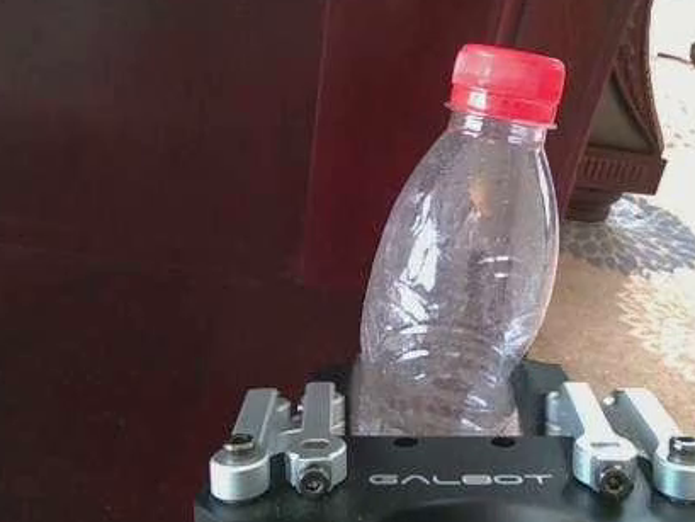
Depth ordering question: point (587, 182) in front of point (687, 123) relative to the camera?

yes

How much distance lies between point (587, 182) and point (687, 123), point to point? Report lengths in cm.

90.8

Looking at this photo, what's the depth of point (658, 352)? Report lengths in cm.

96.6

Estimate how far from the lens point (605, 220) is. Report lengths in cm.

127.9

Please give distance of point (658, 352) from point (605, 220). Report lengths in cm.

38.5

